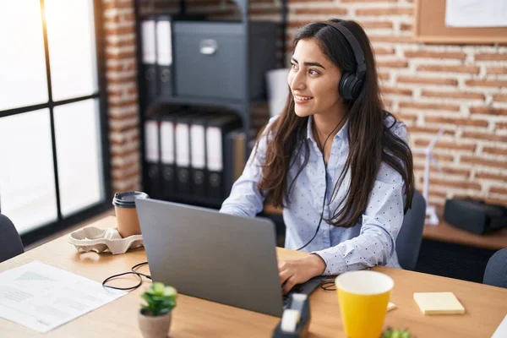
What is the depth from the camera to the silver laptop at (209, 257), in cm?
126.7
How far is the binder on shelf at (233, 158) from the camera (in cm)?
320.7
